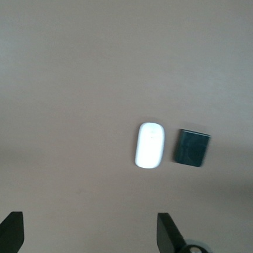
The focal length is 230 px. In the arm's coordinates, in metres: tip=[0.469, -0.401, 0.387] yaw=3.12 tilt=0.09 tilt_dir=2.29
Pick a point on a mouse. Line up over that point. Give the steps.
Mouse: pixel (150, 145)
Where the gripper would land: (90, 140)
Gap right in the picture ≈ 0.140 m
Gap up in the picture ≈ -0.014 m
Picture right, in the arm's axes = (cos(yaw), sin(yaw)) = (cos(3.12), sin(3.12)) = (-1.000, 0.022)
Picture up, in the arm's axes = (-sin(yaw), cos(yaw)) = (-0.022, -1.000)
Move = gap right · picture right + gap up · picture up = 0.140 · (-1.000, 0.022) + (-0.014) · (-0.022, -1.000) = (-0.140, 0.017) m
New position = tip + move = (0.469, -0.401) + (-0.140, 0.017) = (0.329, -0.384) m
Distance to move = √((-0.140)² + 0.017²) = 0.141 m
Lined up before the move (within 0.02 m)? 0.141 ≥ 0.02, so no
